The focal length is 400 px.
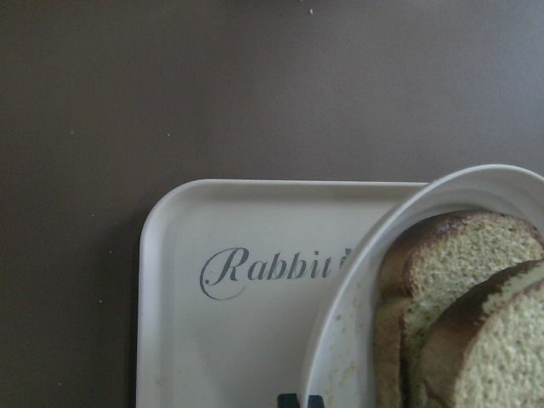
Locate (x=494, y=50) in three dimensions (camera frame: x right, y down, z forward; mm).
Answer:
(159, -112, 283)

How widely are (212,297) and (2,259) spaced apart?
0.11 m

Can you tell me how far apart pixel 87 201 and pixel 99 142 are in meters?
0.03

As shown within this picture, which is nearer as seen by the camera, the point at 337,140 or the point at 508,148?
the point at 337,140

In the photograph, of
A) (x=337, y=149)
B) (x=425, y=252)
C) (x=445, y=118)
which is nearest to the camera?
(x=425, y=252)

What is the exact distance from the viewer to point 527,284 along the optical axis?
14.7 cm

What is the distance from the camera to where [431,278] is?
0.532 feet

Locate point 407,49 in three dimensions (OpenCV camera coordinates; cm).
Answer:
(9.2, -10.6, 26.8)

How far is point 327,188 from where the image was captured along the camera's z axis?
0.755ft

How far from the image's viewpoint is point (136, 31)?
0.23 metres

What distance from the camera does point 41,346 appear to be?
19.3 cm

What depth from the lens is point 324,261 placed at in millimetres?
228

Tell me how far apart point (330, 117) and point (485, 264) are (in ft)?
0.41

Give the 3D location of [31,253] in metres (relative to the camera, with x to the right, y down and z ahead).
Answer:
(-0.122, 0.024, 0.199)

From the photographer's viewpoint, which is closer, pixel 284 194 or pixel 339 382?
pixel 339 382

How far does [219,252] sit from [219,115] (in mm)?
80

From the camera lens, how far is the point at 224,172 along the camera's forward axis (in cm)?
22.7

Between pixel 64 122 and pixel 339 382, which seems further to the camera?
pixel 64 122

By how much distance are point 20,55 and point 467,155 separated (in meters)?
0.28

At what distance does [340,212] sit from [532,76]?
0.604 ft

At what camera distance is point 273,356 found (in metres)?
0.21

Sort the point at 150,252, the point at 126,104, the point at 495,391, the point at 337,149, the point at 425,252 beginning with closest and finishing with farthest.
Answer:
the point at 495,391
the point at 425,252
the point at 150,252
the point at 126,104
the point at 337,149

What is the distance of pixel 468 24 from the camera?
0.28 meters
